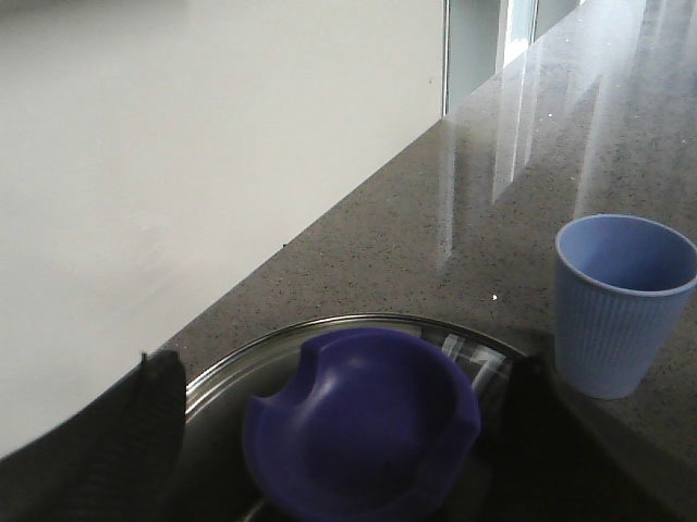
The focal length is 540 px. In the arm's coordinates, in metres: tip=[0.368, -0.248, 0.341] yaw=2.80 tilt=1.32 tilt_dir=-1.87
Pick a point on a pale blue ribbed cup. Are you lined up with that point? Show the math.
Pale blue ribbed cup: at (625, 266)
Spot straight below the gripper: (360, 466)
Offset right in the image ≈ 0.171 m
Offset up in the image ≈ 0.212 m
Image right, in the arm's axes = (cos(yaw), sin(yaw)) = (cos(2.80), sin(2.80)) = (-0.942, 0.335)
Image up, in the arm's axes = (-sin(yaw), cos(yaw)) = (-0.335, -0.942)
Move = offset right × image right + offset up × image up = 0.171 × (-0.942, 0.335) + 0.212 × (-0.335, -0.942) = (-0.232, -0.142) m
Target = tip + move = (0.368, -0.248) + (-0.232, -0.142) = (0.136, -0.390) m
Distance to move = √((-0.232)² + (-0.142)²) = 0.272 m
Lined up (within 0.02 m)? 0.272 ≥ 0.02, so no
